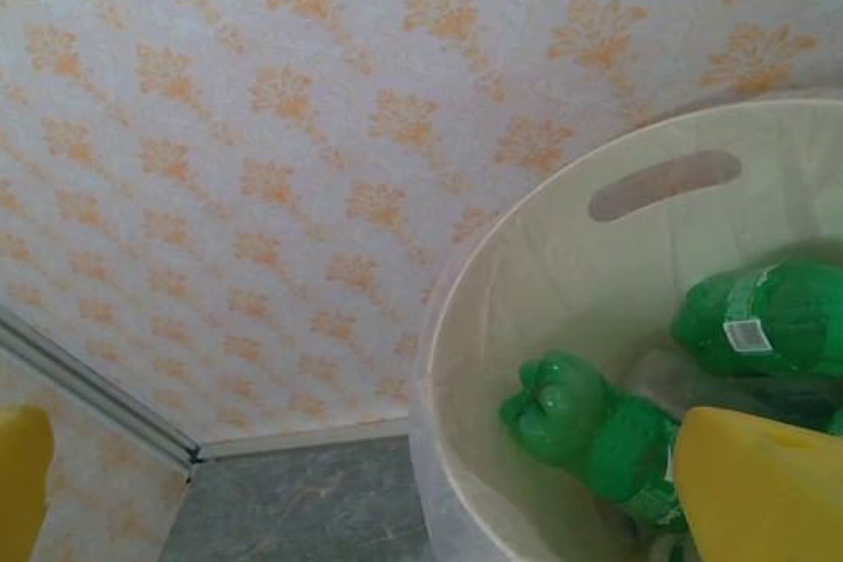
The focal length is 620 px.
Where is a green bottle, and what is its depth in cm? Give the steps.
Pixel: (587, 429)
Opposite edges: (583, 482), (635, 397)
Apparent size = √((635 - 583)² + (482 - 397)²) = 100 px
True size ≈ 5.6 cm
Distance = focal length × true size / apparent size = 620 × 5.6 / 100 = 34.7 cm
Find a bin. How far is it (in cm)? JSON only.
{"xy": [699, 193], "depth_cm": 37.6}
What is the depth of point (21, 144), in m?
0.571
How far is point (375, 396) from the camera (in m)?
0.736
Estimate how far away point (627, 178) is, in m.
0.381
